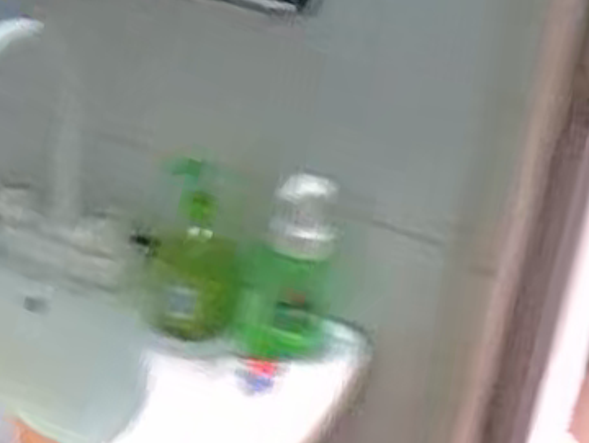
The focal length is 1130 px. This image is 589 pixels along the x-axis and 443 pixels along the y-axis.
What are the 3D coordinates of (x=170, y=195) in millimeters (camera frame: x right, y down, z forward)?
(-115, -24, 1054)

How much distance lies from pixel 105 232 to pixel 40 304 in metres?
0.10

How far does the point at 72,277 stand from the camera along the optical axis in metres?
1.12

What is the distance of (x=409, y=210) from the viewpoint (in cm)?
131.7

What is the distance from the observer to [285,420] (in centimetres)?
98.1

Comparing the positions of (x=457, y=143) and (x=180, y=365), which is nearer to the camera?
(x=180, y=365)

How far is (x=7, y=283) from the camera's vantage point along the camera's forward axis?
1149 mm

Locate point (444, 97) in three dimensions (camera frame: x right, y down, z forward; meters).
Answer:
(0.159, -0.132, 1.189)

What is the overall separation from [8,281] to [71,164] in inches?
5.38

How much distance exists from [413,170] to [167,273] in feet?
1.14

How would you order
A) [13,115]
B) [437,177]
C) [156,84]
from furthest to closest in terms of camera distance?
[437,177], [13,115], [156,84]

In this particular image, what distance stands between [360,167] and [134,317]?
14.72 inches

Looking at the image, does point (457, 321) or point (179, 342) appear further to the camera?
point (457, 321)

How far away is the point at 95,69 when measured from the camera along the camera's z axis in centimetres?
104.6

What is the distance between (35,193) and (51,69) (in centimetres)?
14.0

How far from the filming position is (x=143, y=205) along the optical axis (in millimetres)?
1078

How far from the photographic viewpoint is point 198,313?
1058mm

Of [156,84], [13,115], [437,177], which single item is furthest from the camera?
[437,177]

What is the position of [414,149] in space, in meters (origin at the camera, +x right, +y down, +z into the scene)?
(0.136, -0.081, 1.269)

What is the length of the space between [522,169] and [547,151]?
0.04 m

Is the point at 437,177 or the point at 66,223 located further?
the point at 437,177

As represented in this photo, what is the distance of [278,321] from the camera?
3.323 feet

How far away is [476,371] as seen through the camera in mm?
1172
